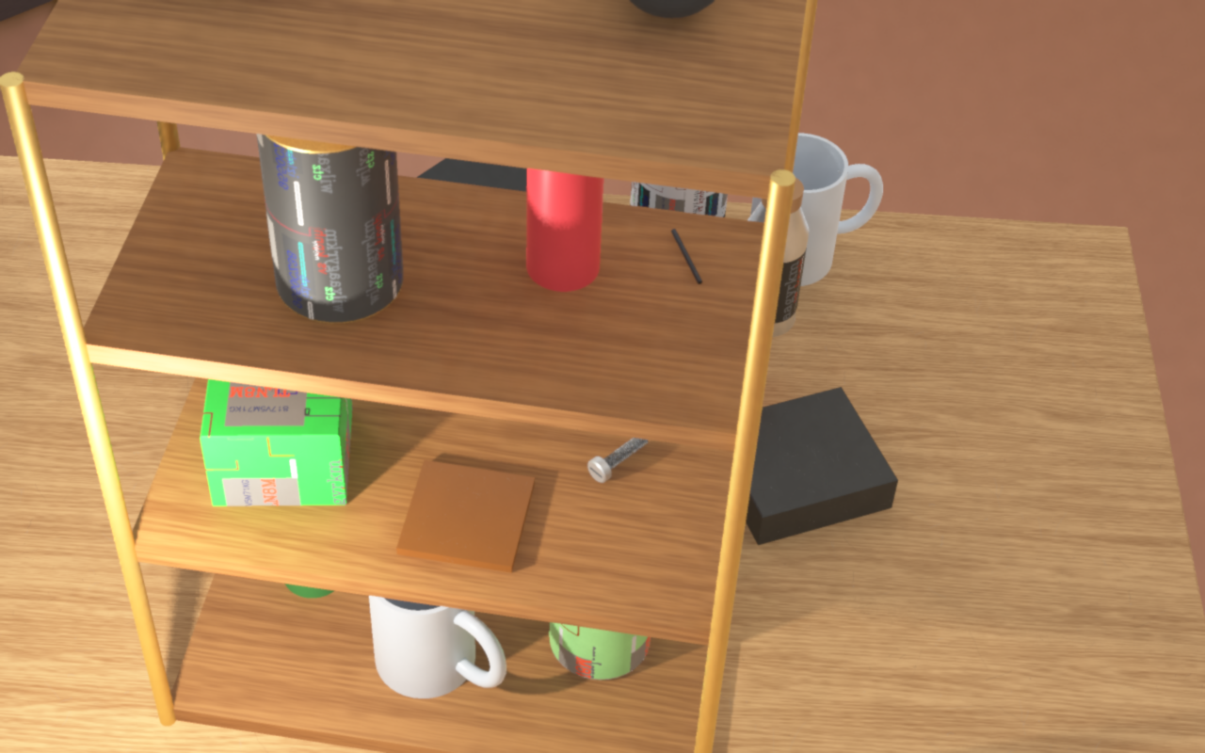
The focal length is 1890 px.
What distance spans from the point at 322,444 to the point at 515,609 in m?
0.142

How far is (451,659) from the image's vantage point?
1184mm

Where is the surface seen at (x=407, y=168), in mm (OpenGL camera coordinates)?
(-264, 280, -2549)

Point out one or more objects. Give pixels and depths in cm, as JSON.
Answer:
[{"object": "box", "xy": [275, 445], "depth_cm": 105.5}, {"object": "bolt", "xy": [606, 464], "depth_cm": 110.6}]

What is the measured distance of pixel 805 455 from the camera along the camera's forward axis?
1.330 metres

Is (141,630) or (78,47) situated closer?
(78,47)

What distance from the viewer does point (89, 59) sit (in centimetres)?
83.8

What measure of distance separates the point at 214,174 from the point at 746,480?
0.343 metres

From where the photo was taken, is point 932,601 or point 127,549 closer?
point 127,549

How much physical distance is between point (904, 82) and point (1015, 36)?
0.213 metres

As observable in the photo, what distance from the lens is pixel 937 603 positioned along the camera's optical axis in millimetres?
1286

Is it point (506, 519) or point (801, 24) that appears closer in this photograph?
point (801, 24)

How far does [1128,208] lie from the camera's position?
8.354 ft

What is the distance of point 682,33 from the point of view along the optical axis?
866 mm

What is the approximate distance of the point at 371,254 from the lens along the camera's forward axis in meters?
0.933

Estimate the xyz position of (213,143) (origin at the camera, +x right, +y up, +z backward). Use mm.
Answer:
(-530, 317, -2571)

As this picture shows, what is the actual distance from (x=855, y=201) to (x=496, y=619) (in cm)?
140.8

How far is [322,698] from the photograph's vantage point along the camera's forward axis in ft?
3.944
